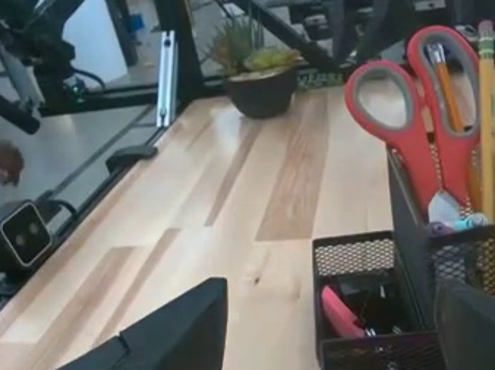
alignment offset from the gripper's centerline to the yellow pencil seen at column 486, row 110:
right by 91 millimeters / up by 21 millimeters
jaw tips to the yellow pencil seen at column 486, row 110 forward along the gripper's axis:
149 millimeters
